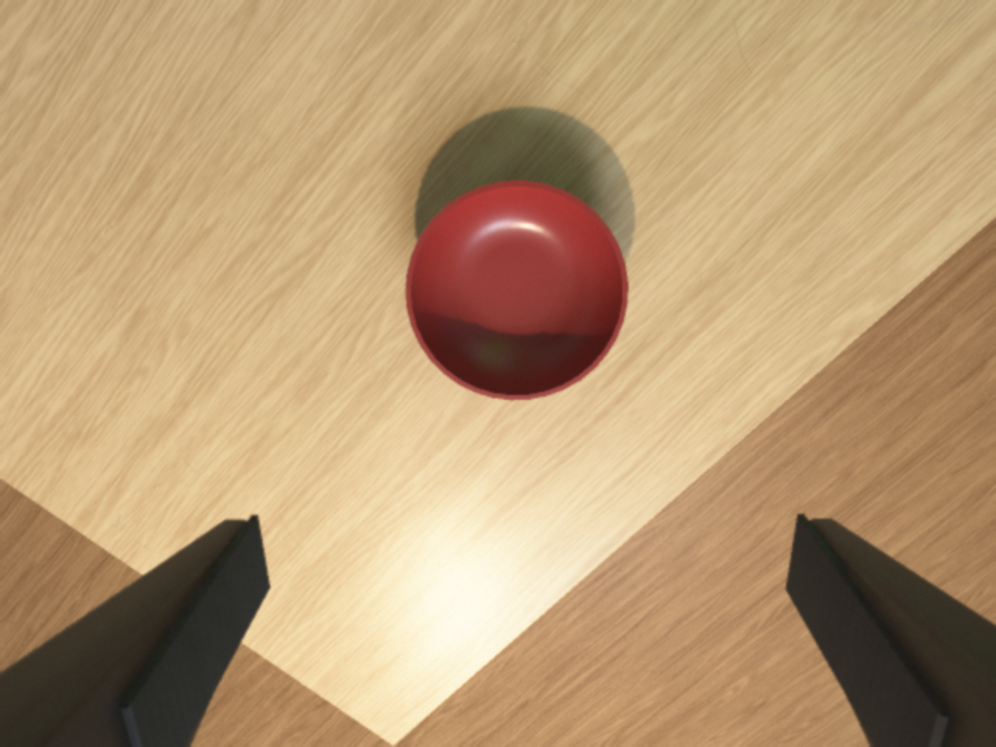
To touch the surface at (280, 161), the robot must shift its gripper 13.3 cm to the left, 3.5 cm up and 30.6 cm forward.
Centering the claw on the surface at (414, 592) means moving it 7.0 cm to the left and 24.8 cm down.
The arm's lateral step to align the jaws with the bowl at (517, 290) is 0.2 cm to the left.
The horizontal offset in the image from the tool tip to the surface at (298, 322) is 13.2 cm to the left.
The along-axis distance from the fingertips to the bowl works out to 30.2 cm.
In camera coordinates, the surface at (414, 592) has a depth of 45.8 cm.
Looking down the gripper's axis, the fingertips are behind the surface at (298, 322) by 30.4 cm.
